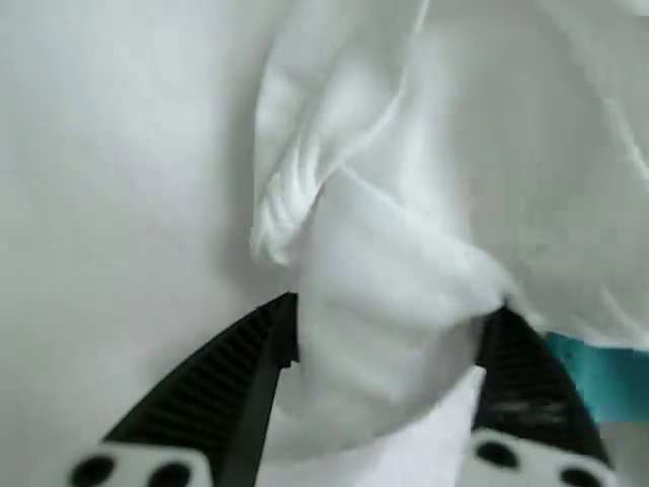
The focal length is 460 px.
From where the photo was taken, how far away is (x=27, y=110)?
11.4cm

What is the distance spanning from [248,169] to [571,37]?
82mm

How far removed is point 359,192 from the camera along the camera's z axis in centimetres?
11.1

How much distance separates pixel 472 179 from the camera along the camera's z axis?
11.6 centimetres

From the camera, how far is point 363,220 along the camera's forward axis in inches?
4.40

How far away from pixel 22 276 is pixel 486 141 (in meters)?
0.12

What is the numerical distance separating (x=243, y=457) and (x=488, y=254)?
0.07 meters

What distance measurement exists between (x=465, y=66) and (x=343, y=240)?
0.05 meters

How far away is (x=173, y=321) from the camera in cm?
12.9

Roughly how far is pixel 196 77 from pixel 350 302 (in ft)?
0.22

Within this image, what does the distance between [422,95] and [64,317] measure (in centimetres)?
11.1

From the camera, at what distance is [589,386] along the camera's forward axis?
120 mm

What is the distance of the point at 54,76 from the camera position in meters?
0.11

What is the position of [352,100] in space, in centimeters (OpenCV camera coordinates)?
(0.9, -3.3, 11.1)

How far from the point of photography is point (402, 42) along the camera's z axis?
108 mm

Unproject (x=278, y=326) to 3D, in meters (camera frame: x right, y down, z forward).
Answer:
(-0.009, 0.022, 0.114)

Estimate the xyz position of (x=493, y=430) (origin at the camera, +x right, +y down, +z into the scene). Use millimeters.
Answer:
(31, 34, 81)

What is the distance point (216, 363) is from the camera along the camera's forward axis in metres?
0.10
